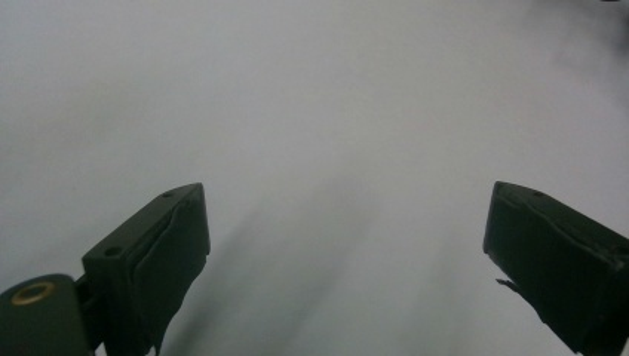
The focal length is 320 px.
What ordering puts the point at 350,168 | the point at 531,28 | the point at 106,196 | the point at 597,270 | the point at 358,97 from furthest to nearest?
the point at 531,28
the point at 358,97
the point at 350,168
the point at 106,196
the point at 597,270

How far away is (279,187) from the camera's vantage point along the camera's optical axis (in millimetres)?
146

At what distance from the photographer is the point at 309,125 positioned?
0.17 m

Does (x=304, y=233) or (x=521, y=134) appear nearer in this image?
(x=304, y=233)

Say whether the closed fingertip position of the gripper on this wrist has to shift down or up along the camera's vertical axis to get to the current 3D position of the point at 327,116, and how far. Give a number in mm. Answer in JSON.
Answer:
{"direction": "up", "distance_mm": 40}

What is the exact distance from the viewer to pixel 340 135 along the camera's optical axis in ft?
0.55

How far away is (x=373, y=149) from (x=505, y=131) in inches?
3.75

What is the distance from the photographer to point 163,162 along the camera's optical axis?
138 mm

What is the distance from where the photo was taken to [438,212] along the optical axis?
0.16 meters

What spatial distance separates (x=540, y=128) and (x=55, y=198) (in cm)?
26.6

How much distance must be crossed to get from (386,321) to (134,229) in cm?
10.4

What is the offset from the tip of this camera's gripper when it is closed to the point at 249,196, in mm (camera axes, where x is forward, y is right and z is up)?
(27, -38, -1)

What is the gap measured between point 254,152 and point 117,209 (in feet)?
0.20

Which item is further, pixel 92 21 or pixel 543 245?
pixel 92 21

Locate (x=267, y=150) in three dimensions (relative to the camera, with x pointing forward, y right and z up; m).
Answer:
(0.153, -0.022, 0.013)

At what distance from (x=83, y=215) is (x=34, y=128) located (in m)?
0.04

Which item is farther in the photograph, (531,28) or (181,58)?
(531,28)

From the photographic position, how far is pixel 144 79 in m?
0.15

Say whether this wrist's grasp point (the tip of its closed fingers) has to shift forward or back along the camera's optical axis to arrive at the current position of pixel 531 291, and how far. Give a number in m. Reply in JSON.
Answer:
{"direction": "back", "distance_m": 0.037}

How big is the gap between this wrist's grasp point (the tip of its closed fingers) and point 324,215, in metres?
0.03

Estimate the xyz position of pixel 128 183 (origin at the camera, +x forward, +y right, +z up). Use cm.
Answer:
(13.0, -7.6, -0.2)

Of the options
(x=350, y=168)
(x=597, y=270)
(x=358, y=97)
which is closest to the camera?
(x=597, y=270)

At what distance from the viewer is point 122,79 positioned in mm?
150

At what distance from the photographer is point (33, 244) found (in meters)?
0.11

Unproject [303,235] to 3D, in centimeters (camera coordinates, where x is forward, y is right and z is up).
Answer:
(13.9, -0.5, -2.4)

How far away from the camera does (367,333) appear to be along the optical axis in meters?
0.13

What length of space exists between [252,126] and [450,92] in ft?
0.42
